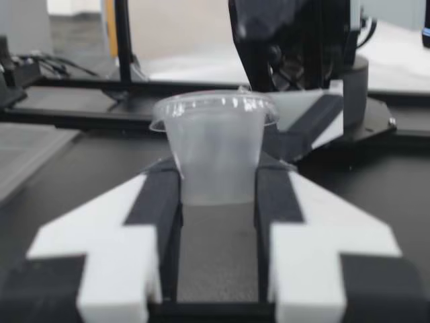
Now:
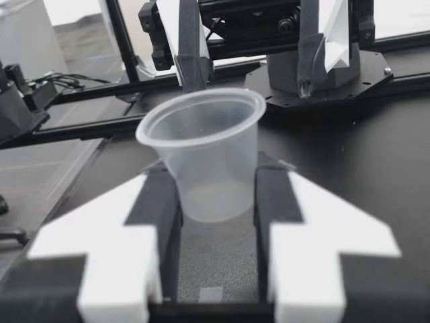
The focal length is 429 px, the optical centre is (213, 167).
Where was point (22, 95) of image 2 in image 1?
[2, 69]
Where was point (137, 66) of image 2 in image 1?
[131, 65]
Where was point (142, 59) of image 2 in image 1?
[138, 59]
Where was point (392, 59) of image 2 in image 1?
[394, 113]
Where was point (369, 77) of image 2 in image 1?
[372, 124]
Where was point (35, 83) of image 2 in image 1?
[19, 59]
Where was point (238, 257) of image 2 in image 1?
[211, 289]
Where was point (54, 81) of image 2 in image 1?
[39, 60]
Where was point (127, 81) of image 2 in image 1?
[118, 78]
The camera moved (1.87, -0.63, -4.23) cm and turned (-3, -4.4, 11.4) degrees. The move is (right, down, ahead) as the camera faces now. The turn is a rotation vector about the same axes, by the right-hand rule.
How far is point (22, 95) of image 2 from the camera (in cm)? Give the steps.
Match in image 1: (2, 69)
Lens distortion: small
With the camera's turn undone = (2, 69) rotated by (3, 4.4, -11.4) degrees = (23, 89)
Parallax in y = 89 − 95 = -6 px, too small to triangulate
Depth ≈ 76.9 cm
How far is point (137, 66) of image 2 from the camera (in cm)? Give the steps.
Match in image 1: (131, 65)
Lens distortion: small
With the camera's turn undone = (131, 65) rotated by (3, 4.4, -11.4) degrees = (143, 58)
Parallax in y = 58 − 66 = -8 px, too small to triangulate
Depth ≈ 81.8 cm
